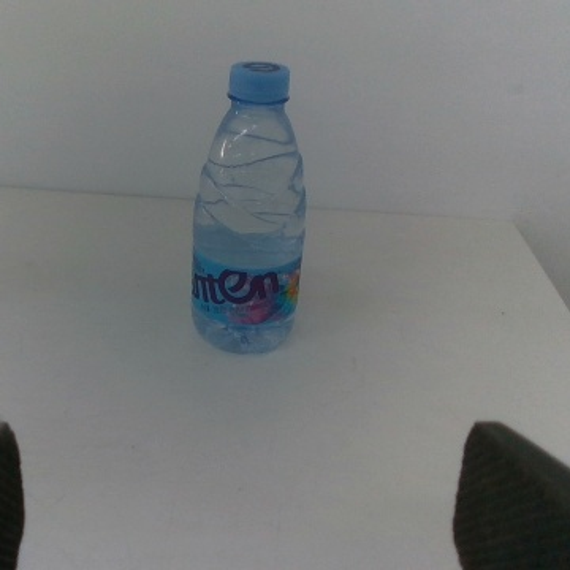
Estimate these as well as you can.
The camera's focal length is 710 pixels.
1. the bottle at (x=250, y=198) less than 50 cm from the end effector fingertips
yep
